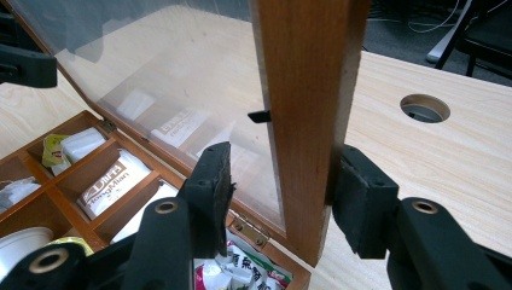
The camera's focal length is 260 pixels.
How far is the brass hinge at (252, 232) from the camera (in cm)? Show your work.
True span ≈ 2.5 cm
Edges: (233, 220), (266, 242)
Apparent span = √((266 - 233)² + (242 - 220)²) = 40 px
Distance = focal length · true span / apparent span = 260 · 2.5 / 40 = 16.2 cm
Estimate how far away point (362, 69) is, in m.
0.352
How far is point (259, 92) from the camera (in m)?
0.068
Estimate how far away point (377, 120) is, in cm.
28.5
